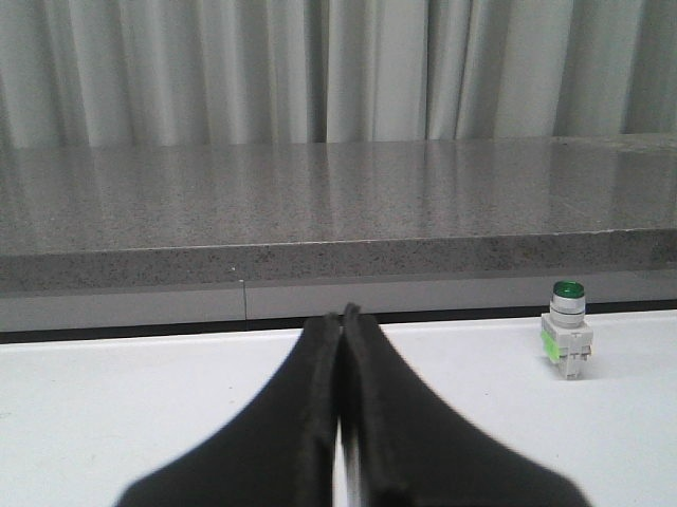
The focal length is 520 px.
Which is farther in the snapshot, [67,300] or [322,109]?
[322,109]

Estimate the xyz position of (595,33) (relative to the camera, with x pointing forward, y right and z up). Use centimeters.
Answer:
(115.2, 56.3, 43.4)

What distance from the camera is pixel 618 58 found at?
3.750ft

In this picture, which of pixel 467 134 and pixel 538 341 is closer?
pixel 538 341

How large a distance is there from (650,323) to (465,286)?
0.621 feet

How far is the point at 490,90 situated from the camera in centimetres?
116.0

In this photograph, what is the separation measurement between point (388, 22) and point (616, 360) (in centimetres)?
80.5

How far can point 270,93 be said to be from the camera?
112.2cm

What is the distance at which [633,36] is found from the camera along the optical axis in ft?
3.646

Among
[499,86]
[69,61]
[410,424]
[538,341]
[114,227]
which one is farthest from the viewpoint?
[499,86]

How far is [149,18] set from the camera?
102.0cm

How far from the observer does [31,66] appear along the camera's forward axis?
1045 mm

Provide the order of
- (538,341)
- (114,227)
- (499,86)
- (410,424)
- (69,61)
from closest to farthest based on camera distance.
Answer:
(410,424)
(538,341)
(114,227)
(69,61)
(499,86)

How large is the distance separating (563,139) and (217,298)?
2.836 feet

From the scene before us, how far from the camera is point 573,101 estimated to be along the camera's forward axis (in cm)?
120.1

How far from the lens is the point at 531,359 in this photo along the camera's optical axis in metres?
0.479

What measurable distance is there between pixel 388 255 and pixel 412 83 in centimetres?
66.8

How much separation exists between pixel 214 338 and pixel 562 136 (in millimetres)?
956

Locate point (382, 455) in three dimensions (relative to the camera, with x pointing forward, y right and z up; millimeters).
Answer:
(65, 5, -28)

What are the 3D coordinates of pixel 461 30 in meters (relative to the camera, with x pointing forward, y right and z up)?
(1.065, 0.249, 0.408)

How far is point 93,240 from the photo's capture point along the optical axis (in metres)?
0.531

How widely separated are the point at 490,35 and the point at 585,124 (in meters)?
0.325

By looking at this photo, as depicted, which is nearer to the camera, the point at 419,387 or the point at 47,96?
the point at 419,387
